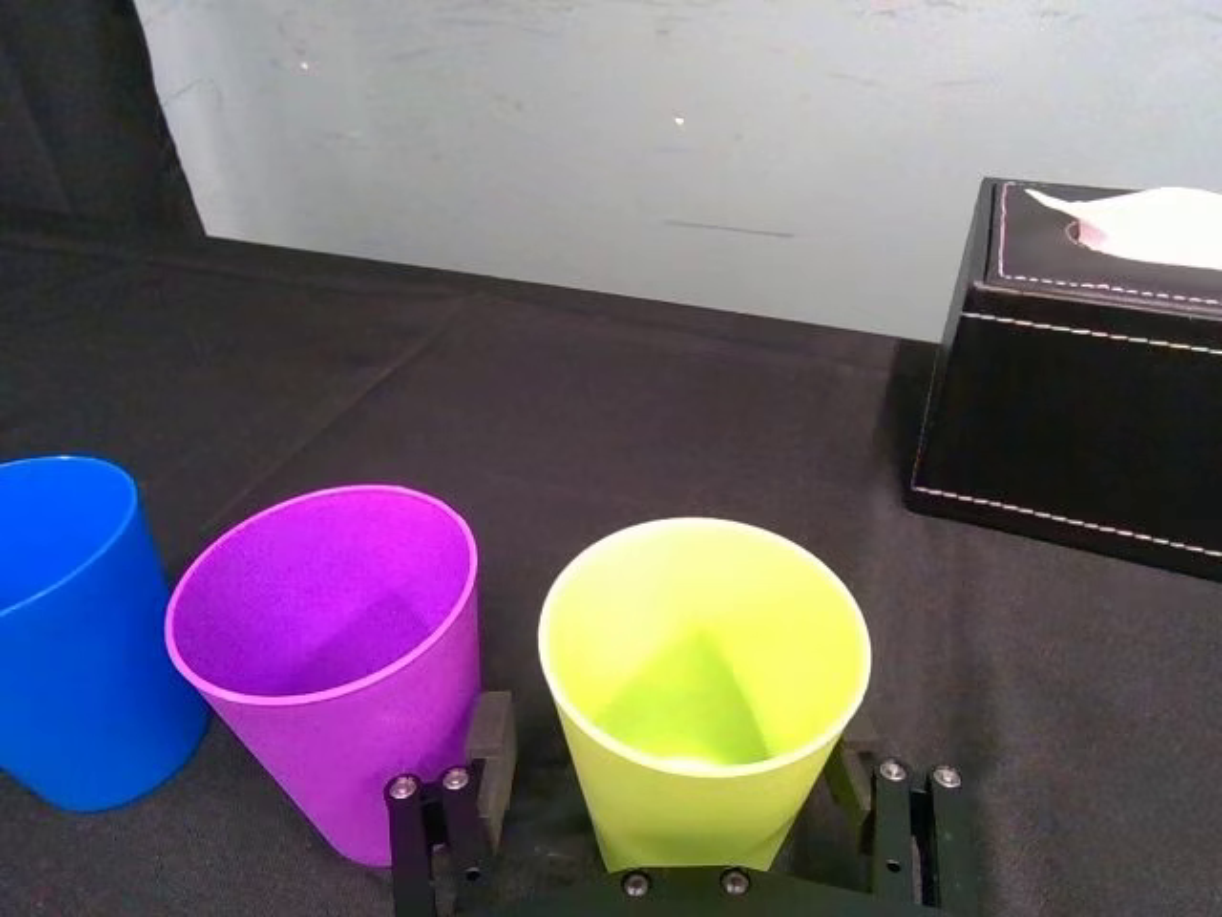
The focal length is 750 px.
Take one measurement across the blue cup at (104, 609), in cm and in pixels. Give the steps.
Actual size ≈ 9.3 cm
Edges: (104, 461), (104, 809)
Size in pixels = 809 − 461 = 348 px
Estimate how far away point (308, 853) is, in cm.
19.3
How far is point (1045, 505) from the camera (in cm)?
27.4
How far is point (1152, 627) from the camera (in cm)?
24.9
